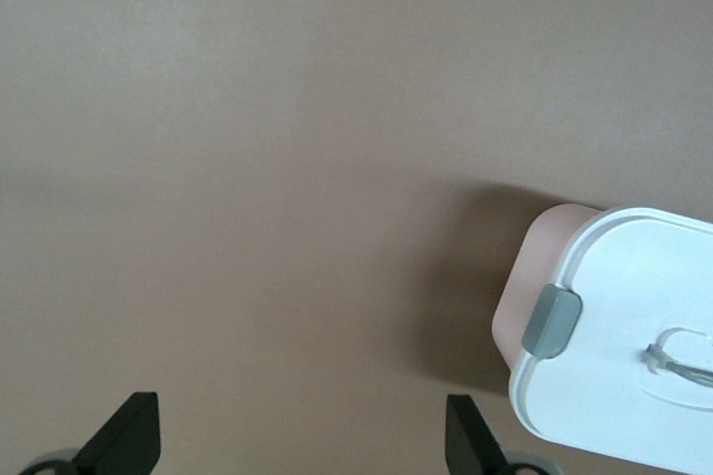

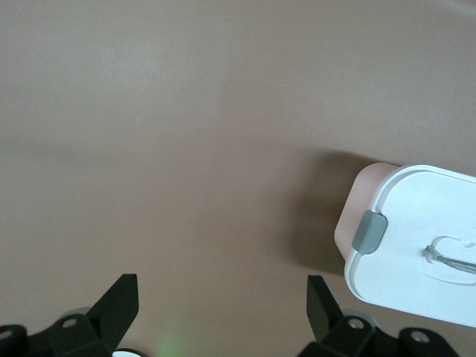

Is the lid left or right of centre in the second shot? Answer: Right.
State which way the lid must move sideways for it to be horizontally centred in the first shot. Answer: Left.
